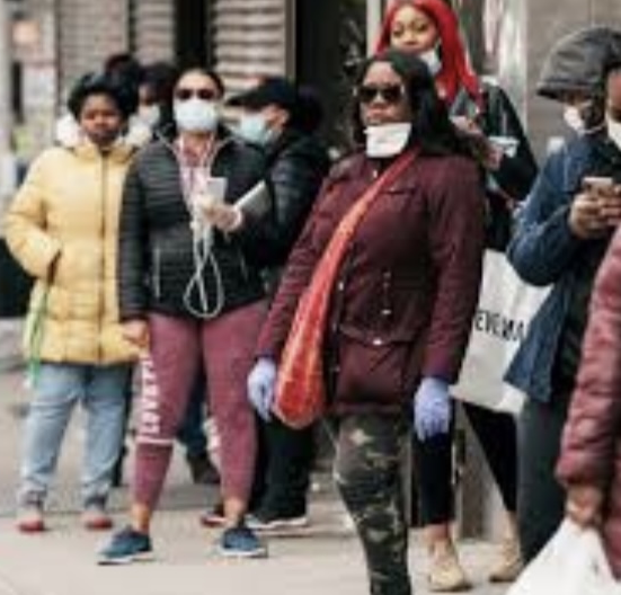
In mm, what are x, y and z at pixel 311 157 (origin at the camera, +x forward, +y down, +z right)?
(16028, -514, 4)

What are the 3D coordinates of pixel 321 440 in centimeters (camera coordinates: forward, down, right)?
(1893, 62, 5)

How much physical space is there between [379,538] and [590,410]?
3.49 metres

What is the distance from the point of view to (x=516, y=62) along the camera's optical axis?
49.0 ft

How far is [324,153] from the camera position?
1618cm

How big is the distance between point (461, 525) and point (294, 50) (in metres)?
6.45

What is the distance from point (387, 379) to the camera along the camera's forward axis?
38.9 ft

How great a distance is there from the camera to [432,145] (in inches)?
479

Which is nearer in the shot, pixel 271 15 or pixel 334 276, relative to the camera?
pixel 334 276

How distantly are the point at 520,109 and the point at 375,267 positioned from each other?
3010mm

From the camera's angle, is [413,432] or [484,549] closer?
[413,432]

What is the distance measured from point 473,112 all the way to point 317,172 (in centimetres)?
258

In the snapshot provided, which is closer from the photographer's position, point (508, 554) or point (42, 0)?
point (508, 554)

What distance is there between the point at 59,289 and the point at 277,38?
6256 millimetres

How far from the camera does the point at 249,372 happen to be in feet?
49.9

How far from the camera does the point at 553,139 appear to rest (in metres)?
14.7

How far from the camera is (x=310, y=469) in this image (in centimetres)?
1729

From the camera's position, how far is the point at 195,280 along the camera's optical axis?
1506cm

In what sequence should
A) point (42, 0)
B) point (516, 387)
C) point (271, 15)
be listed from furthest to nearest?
point (42, 0) > point (271, 15) > point (516, 387)

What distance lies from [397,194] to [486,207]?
23.9 inches

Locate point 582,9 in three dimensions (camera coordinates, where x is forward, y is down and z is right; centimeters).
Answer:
(1474, -97, 92)

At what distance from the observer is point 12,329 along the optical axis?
26.6m

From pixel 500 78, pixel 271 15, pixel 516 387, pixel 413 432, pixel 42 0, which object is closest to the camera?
pixel 516 387
